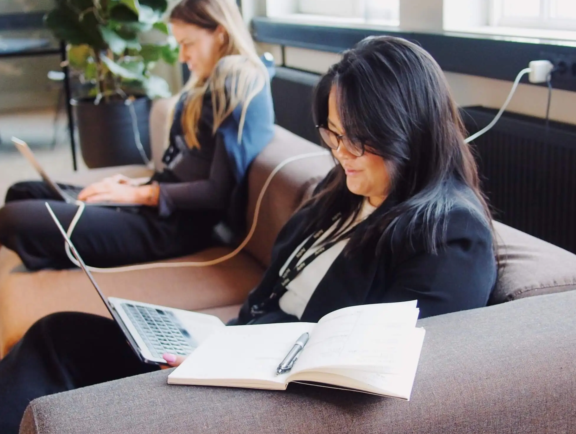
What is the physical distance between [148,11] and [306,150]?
2062mm

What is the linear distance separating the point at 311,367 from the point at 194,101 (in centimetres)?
168

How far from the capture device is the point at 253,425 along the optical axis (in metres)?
0.99

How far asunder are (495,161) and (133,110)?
8.60 feet

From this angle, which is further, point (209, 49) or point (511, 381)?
point (209, 49)

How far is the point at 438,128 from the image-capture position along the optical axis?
54.1 inches

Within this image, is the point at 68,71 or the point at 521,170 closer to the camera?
the point at 521,170

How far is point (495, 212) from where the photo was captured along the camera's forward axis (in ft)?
7.46

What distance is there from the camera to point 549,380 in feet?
3.65

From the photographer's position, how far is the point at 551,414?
1.13 meters

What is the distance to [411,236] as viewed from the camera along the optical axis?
1287mm

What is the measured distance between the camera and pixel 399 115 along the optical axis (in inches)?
53.4

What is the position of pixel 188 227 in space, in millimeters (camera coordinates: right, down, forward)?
(-311, 31, 2518)

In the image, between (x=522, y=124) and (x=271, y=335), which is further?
(x=522, y=124)

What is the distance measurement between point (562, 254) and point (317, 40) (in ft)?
7.05

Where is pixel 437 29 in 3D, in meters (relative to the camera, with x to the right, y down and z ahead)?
(0.48, -0.61, 2.64)

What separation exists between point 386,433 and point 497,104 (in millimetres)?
1608

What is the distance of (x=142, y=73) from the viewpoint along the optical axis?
172 inches

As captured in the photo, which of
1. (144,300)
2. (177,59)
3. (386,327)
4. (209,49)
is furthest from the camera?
(177,59)

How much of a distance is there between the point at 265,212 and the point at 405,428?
1.37m

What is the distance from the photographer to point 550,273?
1.39 metres

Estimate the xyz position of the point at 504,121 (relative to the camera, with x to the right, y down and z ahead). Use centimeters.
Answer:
(60, -27, 228)

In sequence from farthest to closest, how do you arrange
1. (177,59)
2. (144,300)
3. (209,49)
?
1. (177,59)
2. (209,49)
3. (144,300)
